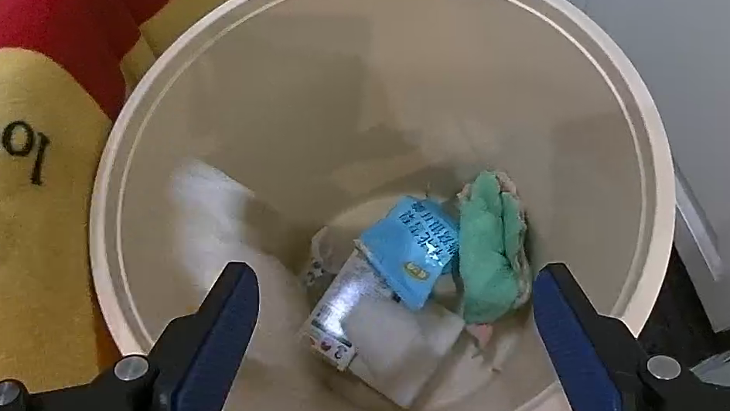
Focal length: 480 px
If the photo were a map with north at the top, would the blue packet at <411, 246> be north of the blurred white tissue?
yes
A curtain is raised over the photo from its bottom edge. Which of the blue packet at <411, 246> or the blurred white tissue gets covered first?
the blurred white tissue
